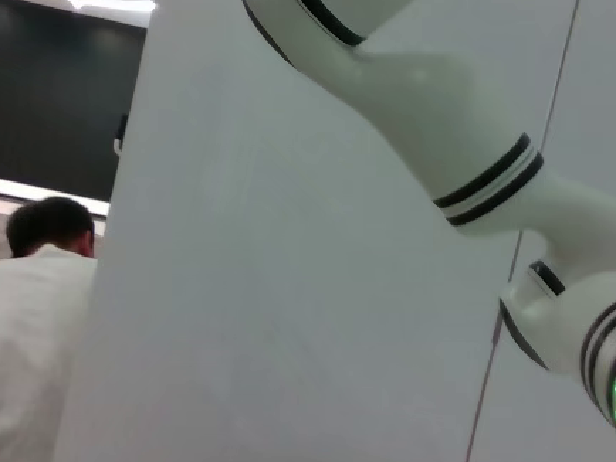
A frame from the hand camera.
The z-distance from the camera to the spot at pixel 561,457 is 0.723 m.
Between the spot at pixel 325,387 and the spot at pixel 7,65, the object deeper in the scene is the spot at pixel 7,65.
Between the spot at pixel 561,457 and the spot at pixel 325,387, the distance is 0.207 m.
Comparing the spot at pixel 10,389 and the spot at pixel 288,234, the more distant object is the spot at pixel 10,389.
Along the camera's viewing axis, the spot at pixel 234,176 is 0.739 m out.
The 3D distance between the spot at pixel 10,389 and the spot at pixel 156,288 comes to 0.602 m.
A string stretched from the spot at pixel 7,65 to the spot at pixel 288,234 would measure 3.856 m.
